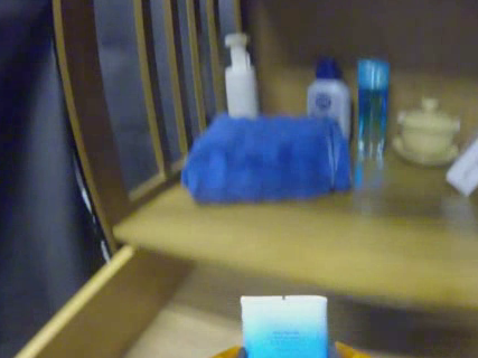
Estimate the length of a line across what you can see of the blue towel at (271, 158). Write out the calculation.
True size: about 15.6 cm
Edges: (187, 158), (348, 158)
Size in pixels = 348 - 187 = 161 px
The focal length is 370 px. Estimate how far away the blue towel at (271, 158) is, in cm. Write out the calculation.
Distance from the camera = focal length * true size / size in pixels = 370 * 15.6 / 161 = 35.9 cm
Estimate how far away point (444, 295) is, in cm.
23.7
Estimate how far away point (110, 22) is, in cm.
50.3
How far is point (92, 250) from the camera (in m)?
0.75
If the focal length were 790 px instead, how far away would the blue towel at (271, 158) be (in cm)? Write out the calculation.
Distance from the camera = focal length * true size / size in pixels = 790 * 15.6 / 161 = 76.5 cm
